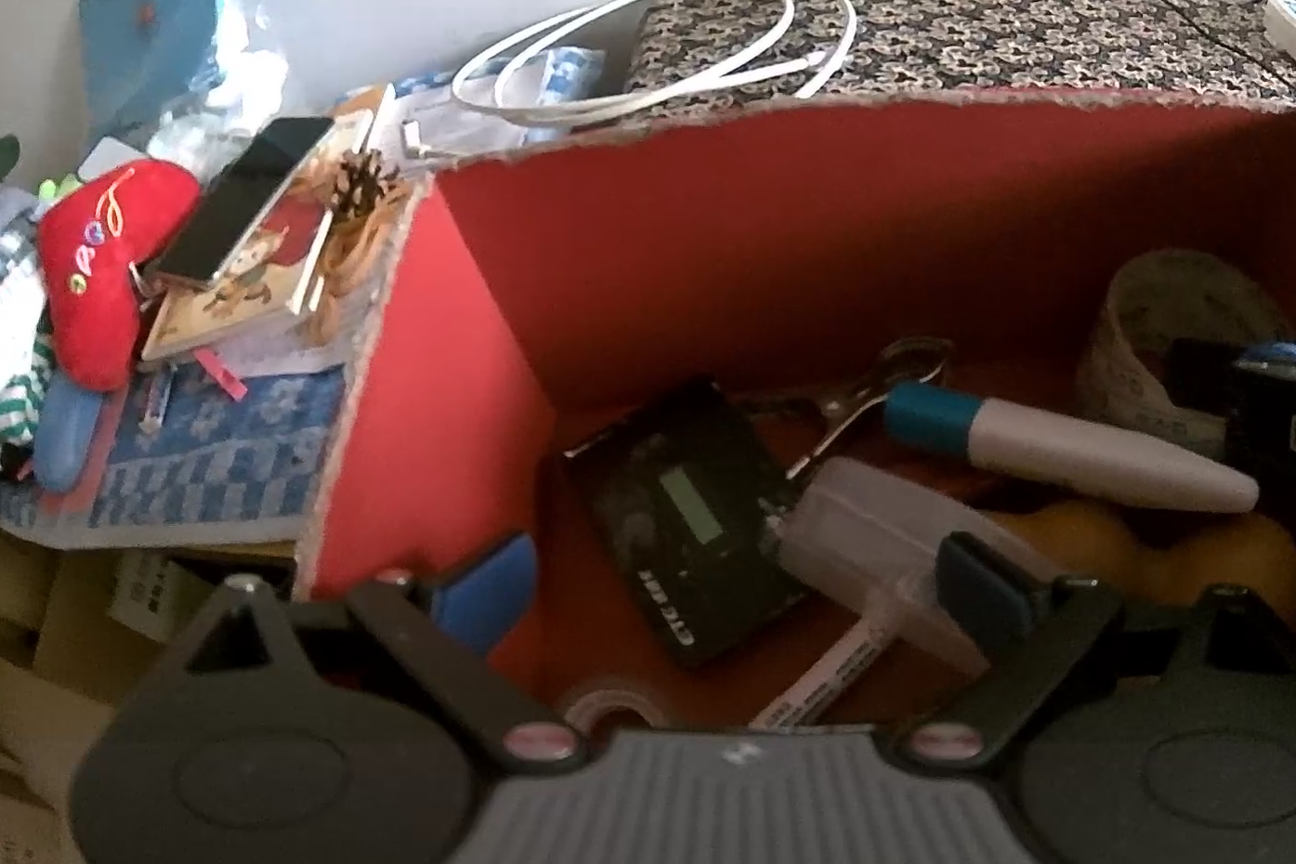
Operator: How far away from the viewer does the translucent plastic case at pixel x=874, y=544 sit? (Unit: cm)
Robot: It's about 16.3 centimeters away.
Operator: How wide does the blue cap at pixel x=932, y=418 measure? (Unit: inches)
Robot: Approximately 1.1 inches.
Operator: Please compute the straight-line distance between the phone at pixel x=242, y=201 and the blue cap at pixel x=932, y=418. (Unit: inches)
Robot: Looks like 17.8 inches.
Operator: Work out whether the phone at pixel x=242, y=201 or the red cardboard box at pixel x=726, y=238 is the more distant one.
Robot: The phone lies farther out.
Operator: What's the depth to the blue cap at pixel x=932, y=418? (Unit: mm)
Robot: Somewhere near 212 millimeters.
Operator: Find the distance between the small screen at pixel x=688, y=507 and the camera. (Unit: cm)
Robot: Depth: 22.3 centimeters.
